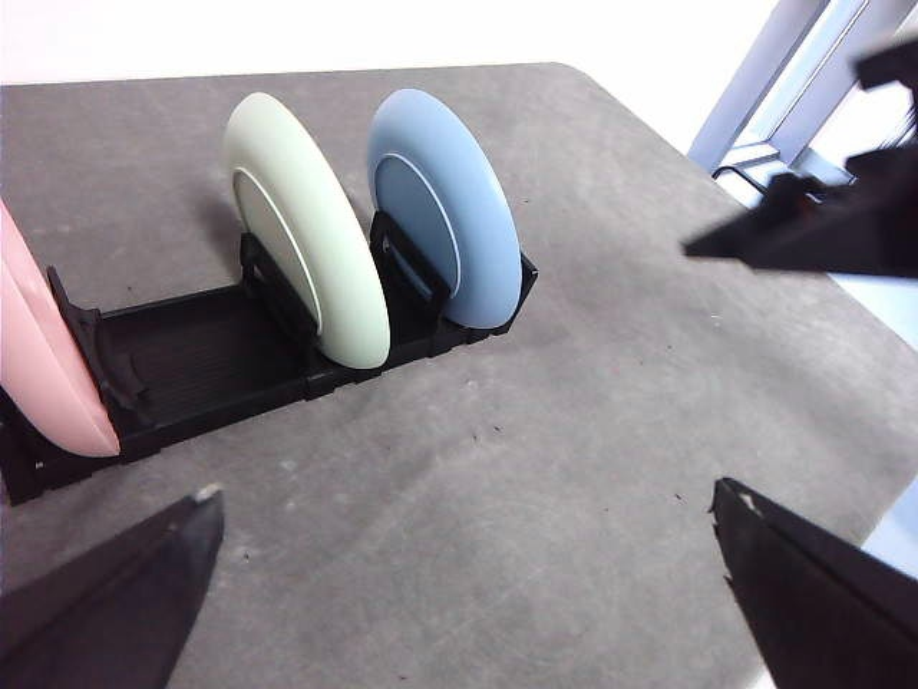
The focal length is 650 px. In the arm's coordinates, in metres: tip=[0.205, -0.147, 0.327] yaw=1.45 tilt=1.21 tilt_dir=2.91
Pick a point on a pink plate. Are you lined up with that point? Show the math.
Pink plate: at (46, 379)
Where the gripper would land if it went straight down: below the image
Offset right in the image ≈ -0.157 m
Offset up in the image ≈ 0.136 m
Image right, in the arm's axes = (cos(yaw), sin(yaw)) = (cos(1.45), sin(1.45)) = (0.121, 0.993)
Image up, in the arm's axes = (-sin(yaw), cos(yaw)) = (-0.993, 0.121)
Move = offset right × image right + offset up × image up = -0.157 × (0.121, 0.993) + 0.136 × (-0.993, 0.121) = (-0.154, -0.139) m
Target = tip + move = (0.205, -0.147) + (-0.154, -0.139) = (0.051, -0.286) m
Length of the move = √((-0.154)² + (-0.139)²) = 0.207 m
Lined up (within 0.02 m)? 0.207 ≥ 0.02, so no
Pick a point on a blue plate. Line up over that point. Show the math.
Blue plate: at (435, 183)
Where the gripper would land if it went straight down: below the image
Offset right in the image ≈ 0.006 m
Offset up in the image ≈ 0.333 m
Image right, in the arm's axes = (cos(yaw), sin(yaw)) = (cos(1.45), sin(1.45)) = (0.121, 0.993)
Image up, in the arm's axes = (-sin(yaw), cos(yaw)) = (-0.993, 0.121)
Move = offset right × image right + offset up × image up = 0.006 × (0.121, 0.993) + 0.333 × (-0.993, 0.121) = (-0.330, 0.046) m
Target = tip + move = (0.205, -0.147) + (-0.330, 0.046) = (-0.125, -0.101) m
Length of the move = √((-0.330)² + 0.046²) = 0.333 m
Already lined up (within 0.02 m)? 0.333 ≥ 0.02, so no
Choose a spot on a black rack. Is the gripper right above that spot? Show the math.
Black rack: at (182, 366)
Where the gripper would land if it went straight down: below the image
Offset right in the image ≈ -0.142 m
Offset up in the image ≈ 0.271 m
Image right, in the arm's axes = (cos(yaw), sin(yaw)) = (cos(1.45), sin(1.45)) = (0.121, 0.993)
Image up, in the arm's axes = (-sin(yaw), cos(yaw)) = (-0.993, 0.121)
Move = offset right × image right + offset up × image up = -0.142 × (0.121, 0.993) + 0.271 × (-0.993, 0.121) = (-0.286, -0.108) m
Target = tip + move = (0.205, -0.147) + (-0.286, -0.108) = (-0.081, -0.255) m
Length of the move = √((-0.286)² + (-0.108)²) = 0.306 m
Lined up (within 0.02 m)? 0.306 ≥ 0.02, so no
